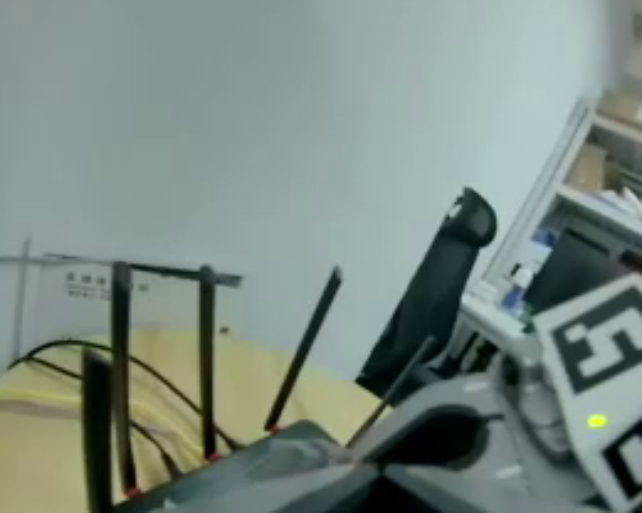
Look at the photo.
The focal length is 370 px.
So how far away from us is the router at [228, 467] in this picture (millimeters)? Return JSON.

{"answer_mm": 288}

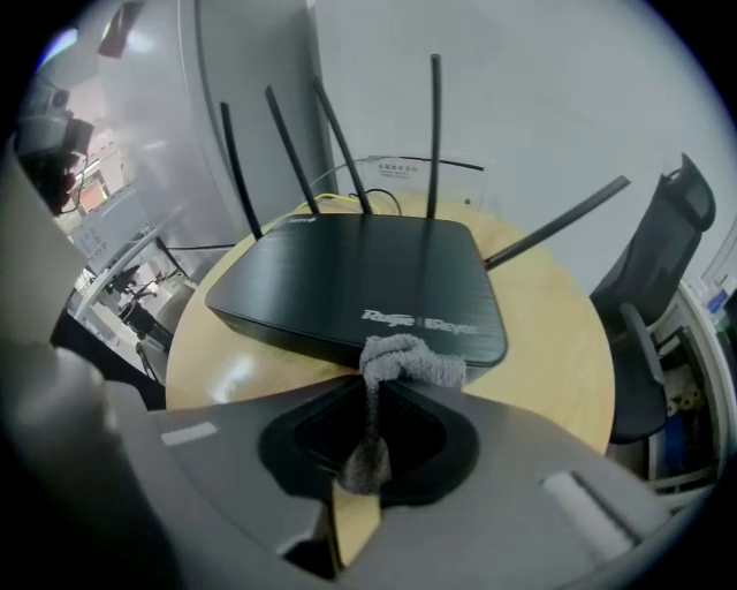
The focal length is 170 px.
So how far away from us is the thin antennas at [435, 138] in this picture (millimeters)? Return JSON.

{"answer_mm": 142}

